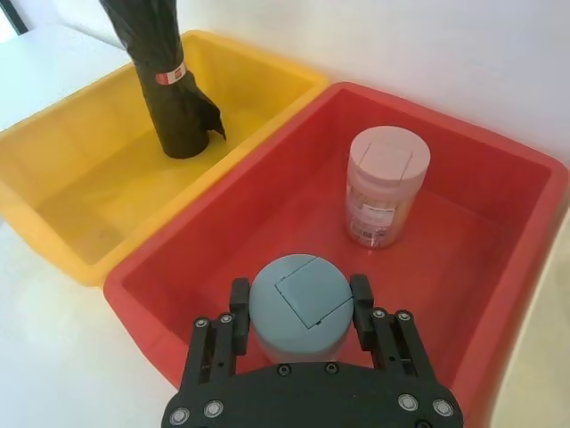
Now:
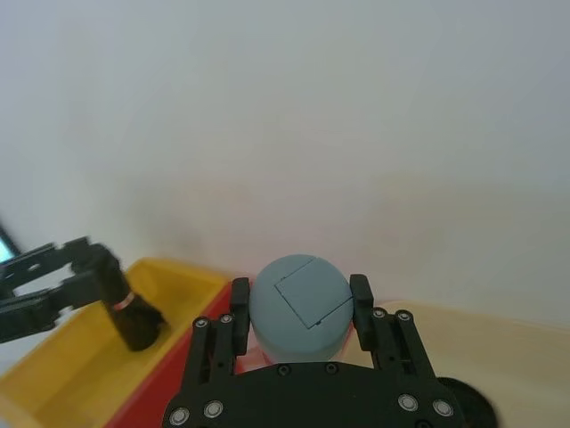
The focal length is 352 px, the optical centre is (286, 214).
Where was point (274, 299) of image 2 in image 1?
moved
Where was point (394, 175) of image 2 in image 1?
out of view
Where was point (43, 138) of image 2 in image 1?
out of view
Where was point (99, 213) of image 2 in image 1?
out of view
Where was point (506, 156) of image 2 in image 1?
out of view
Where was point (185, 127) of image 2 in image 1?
out of view
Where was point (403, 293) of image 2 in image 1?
out of view
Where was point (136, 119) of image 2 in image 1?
out of view
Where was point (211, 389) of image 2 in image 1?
on the gripper
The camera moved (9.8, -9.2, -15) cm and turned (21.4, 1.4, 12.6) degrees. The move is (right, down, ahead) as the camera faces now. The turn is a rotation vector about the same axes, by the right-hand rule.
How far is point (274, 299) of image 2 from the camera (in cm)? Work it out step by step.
In image 1: it moved, so can't triangulate
Depth ≈ 16.0 cm
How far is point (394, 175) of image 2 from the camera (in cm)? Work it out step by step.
In image 1: out of view, so can't triangulate
Depth ≈ 30.2 cm
